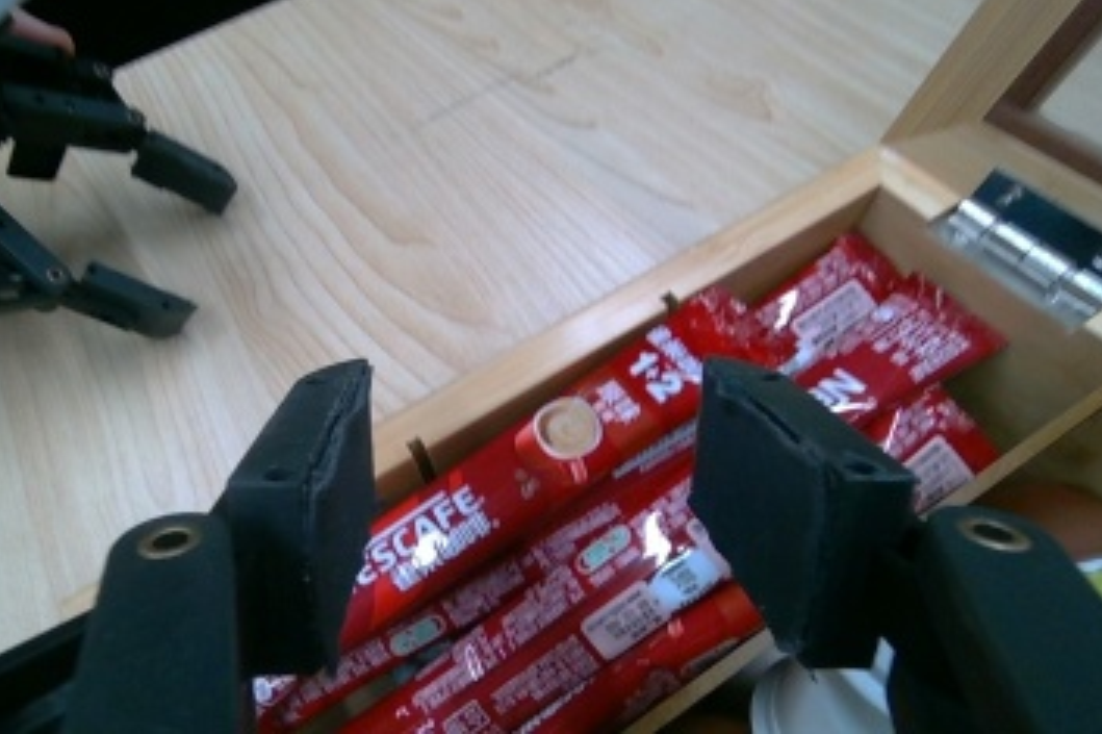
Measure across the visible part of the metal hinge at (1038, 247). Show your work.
Real size ≈ 2.1 cm
Edge pixels: (1014, 288), (1062, 208)
Size in the image = √((1062 - 1014)² + (288 - 208)²) = 93 px
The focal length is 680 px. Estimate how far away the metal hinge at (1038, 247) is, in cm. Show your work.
Depth = focal length · real size / size in the image = 680 · 2.1 / 93 = 15.4 cm
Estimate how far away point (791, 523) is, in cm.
7.5
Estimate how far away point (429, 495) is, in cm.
14.8
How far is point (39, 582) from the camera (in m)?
0.221
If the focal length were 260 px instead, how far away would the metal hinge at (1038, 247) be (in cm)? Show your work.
Depth = focal length · real size / size in the image = 260 · 2.1 / 93 = 5.9 cm
